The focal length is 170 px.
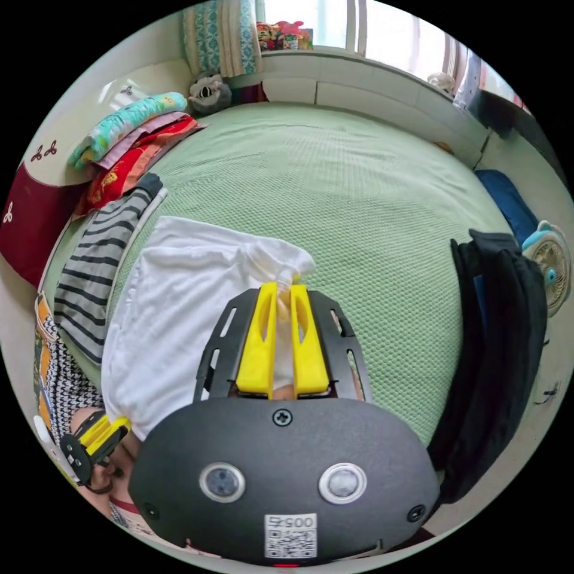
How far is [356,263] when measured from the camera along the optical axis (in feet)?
0.684

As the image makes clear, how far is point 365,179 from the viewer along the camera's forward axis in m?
0.277

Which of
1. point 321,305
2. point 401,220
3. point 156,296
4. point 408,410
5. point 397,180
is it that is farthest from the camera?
point 397,180

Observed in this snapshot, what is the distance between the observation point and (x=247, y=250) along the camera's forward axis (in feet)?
0.593

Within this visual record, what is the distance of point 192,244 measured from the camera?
0.658 ft

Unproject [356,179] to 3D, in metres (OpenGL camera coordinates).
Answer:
(0.133, 0.220, -0.276)

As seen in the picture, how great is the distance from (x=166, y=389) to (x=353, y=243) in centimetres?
31.0

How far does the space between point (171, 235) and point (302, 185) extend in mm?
232

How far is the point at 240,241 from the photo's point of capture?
0.199 meters

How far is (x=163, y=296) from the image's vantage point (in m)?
0.182

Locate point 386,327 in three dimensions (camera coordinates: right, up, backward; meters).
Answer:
(0.117, -0.044, -0.179)

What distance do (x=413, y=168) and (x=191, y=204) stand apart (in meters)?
0.604

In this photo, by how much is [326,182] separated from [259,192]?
0.405 feet

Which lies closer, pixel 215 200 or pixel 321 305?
pixel 321 305

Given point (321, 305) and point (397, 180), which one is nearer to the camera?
point (321, 305)

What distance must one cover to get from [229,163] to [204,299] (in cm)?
32.6

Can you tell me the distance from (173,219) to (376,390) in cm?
35.5

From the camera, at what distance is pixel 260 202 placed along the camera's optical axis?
245 millimetres

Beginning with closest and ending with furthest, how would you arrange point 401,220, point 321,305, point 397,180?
point 321,305 < point 401,220 < point 397,180

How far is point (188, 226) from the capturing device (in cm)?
20.7

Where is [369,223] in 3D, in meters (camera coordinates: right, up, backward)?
(0.125, 0.104, -0.233)

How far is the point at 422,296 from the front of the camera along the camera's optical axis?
189 millimetres

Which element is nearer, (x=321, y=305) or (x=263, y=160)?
(x=321, y=305)
